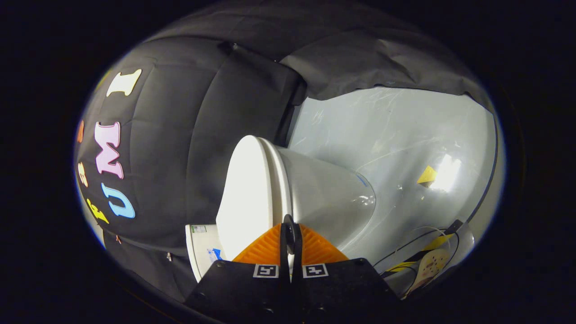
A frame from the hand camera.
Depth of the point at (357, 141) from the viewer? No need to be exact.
I'd estimate 0.51 m.
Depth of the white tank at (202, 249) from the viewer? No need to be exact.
I'd estimate 0.38 m.
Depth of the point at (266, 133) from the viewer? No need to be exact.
I'd estimate 0.94 m.
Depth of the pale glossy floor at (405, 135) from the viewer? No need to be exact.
I'd estimate 0.34 m.
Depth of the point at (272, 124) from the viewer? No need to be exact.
I'd estimate 0.94 m.
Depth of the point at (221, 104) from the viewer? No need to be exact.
I'd estimate 0.65 m.
